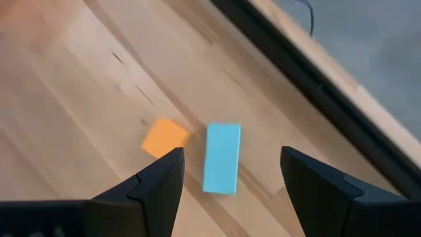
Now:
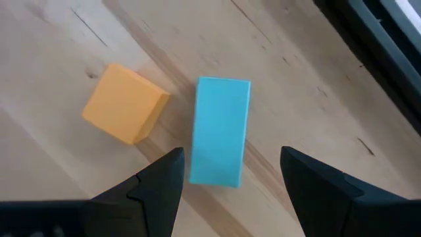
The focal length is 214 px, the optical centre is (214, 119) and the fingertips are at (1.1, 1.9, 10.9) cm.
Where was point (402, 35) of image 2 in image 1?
[336, 97]
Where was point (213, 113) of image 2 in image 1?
[217, 145]
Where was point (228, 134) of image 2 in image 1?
[227, 158]
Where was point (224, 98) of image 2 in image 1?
[224, 136]
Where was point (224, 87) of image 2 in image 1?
[223, 129]
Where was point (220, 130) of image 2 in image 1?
[222, 156]
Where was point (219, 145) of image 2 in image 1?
[221, 165]
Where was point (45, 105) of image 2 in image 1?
[116, 140]
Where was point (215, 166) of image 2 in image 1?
[218, 180]
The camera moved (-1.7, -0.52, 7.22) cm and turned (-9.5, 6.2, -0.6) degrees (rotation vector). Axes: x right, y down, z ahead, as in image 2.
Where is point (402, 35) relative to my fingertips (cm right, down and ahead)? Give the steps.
Match in image 1: (336, 97)
Lens distortion: small
Corrected for the turn = (336, 97) rotated by (9.5, -6.2, 0.6) degrees = (310, 64)
Disparity in x = 310 − 402 = -92 px
Pixels from centre = 310 − 214 = 96 px
Depth = (focal length × move right − pixels from centre × move ahead) / disparity = (214 × (-1.7) − 96 × 7.22) / (-92) = (-363.8 − 693.12) / (-92) = -1056.92 / (-92) = 11.5 cm
Right of the camera ≈ 10.3 cm
Down from the camera ≈ -4.6 cm
Offset = (right, down, depth) − fingertips = (10.3, -4.6, 11.5) − (1.1, 1.9, 10.9) = (9.2, -6.5, 0.6) cm
Would the fingertips close on that exact spot? no
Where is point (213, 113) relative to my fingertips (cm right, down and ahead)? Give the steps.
Match in image 1: (217, 145)
Lens distortion: small
Corrected for the turn = (217, 145) rotated by (9.5, -6.2, 0.6) degrees = (194, 109)
Disparity in x = 194 − 213 = -19 px
Pixels from centre = 194 − 214 = -20 px
Depth = (focal length × move right − pixels from centre × move ahead) / disparity = (214 × (-1.7) − (-20) × 7.22) / (-19) = (-363.8 − (-144.4)) / (-19) = -219.4 / (-19) = 11.5 cm
Right of the camera = (x − centre x) × depth / focal length = (213 − 214) × 11.5 / 214 = -0.1 cm
Down from the camera = (y − centre y) × depth / focal length = (113 − 119) × 11.5 / 214 = -0.3 cm
Offset = (right, down, depth) − fingertips = (-0.1, -0.3, 11.5) − (1.1, 1.9, 10.9) = (-1.2, -2.2, 0.6) cm
Would the fingertips close on that exact spot? maybe
